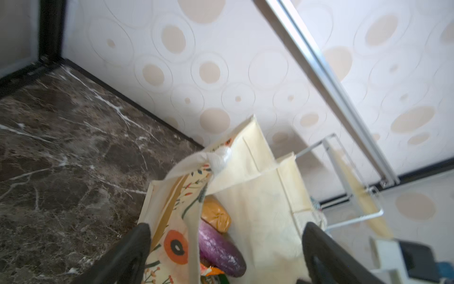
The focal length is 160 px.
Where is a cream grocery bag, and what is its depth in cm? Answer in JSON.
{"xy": [262, 237], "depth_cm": 28.3}
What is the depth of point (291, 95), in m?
0.476
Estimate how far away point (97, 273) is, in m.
0.061
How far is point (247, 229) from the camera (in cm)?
30.0
